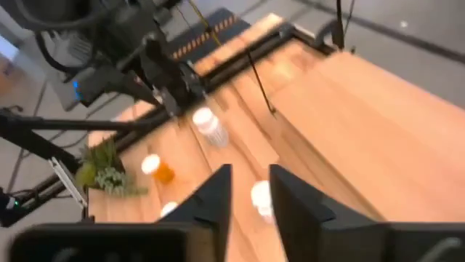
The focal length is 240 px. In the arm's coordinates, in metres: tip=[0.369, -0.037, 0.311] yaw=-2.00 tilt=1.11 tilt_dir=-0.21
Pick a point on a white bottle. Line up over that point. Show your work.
White bottle: pixel (205, 120)
Where the gripper would land: below the picture
Error right in the picture ≈ -0.161 m
Error up in the picture ≈ 0.279 m
Picture right, in the arm's axes = (cos(yaw), sin(yaw)) = (cos(-2.00), sin(-2.00)) = (-0.416, -0.909)
Picture up, in the arm's axes = (-sin(yaw), cos(yaw)) = (0.909, -0.416)
Move = error right * picture right + error up * picture up = -0.161 * (-0.416, -0.909) + 0.279 * (0.909, -0.416) = (0.321, 0.030) m
Target = tip + move = (0.369, -0.037) + (0.321, 0.030) = (0.690, -0.007) m
Distance to move = sqrt(0.321^2 + 0.030^2) = 0.322 m
Lined up before the move (within 0.02 m)? 0.322 >= 0.02, so no
